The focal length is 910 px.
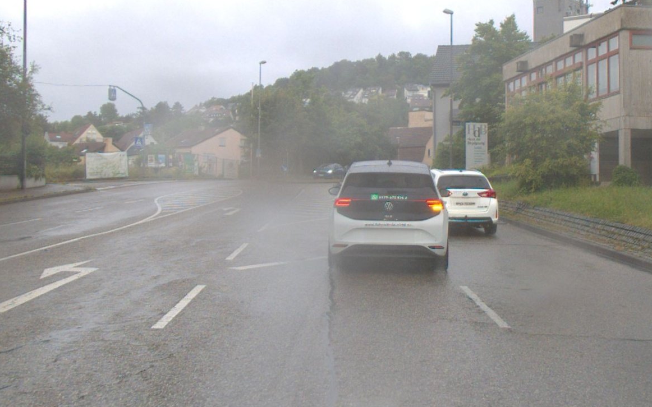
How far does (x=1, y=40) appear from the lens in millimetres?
38203

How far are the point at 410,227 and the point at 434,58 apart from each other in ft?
208

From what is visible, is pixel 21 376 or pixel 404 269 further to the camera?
pixel 404 269

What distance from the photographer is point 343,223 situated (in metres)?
12.5

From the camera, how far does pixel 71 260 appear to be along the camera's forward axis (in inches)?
557

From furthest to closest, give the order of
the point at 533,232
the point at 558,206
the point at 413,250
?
1. the point at 558,206
2. the point at 533,232
3. the point at 413,250

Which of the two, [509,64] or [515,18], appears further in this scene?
[515,18]

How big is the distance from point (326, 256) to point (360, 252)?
259cm

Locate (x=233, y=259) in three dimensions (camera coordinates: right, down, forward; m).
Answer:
(-1.45, 0.84, 14.46)

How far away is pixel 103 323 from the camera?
8.76 metres

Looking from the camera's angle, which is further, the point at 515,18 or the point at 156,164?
the point at 156,164

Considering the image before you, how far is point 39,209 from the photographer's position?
2987 centimetres

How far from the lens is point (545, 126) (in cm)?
2700

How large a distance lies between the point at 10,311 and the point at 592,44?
115ft

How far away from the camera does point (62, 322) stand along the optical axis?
874 cm

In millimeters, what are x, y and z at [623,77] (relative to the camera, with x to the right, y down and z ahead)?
(12351, -5012, 36891)

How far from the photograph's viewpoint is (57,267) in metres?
13.2

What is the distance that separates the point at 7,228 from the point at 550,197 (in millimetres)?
13789

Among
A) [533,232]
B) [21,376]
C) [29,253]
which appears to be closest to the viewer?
[21,376]

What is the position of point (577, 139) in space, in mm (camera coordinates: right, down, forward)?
(7622, -1852, 27060)

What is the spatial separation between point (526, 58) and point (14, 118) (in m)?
26.1

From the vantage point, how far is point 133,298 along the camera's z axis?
412 inches

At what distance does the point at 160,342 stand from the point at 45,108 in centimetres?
3436
